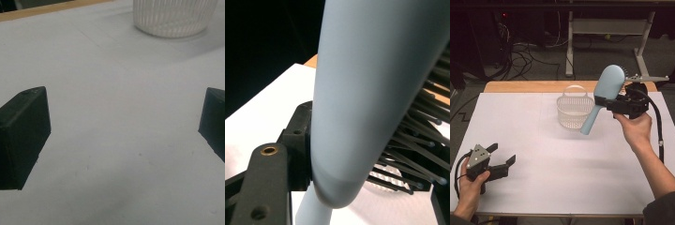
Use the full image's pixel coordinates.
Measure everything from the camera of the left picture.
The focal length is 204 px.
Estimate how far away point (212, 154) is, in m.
0.160
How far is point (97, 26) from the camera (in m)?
0.324
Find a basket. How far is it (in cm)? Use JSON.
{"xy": [174, 16], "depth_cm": 27.4}
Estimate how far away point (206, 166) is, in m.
0.152
